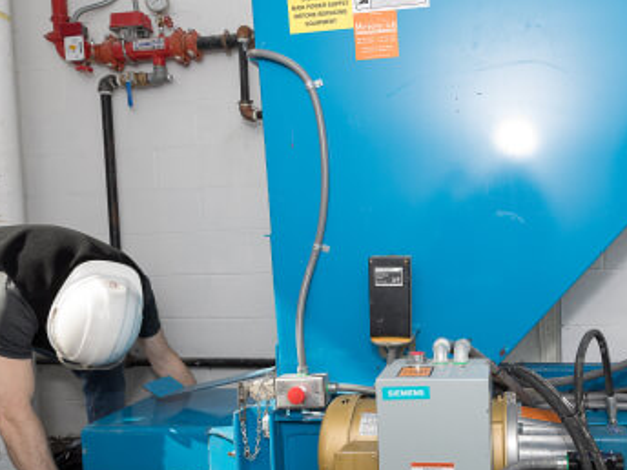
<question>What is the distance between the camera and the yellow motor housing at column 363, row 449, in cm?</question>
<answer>Estimated at 145.0 cm.</answer>
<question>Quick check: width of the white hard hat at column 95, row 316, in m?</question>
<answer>It measures about 0.234 m.</answer>
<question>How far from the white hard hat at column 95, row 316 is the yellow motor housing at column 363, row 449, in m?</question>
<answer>I get 0.820 m.</answer>
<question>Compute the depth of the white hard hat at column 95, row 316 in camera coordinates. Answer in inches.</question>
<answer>I'd say 69.6 in.</answer>
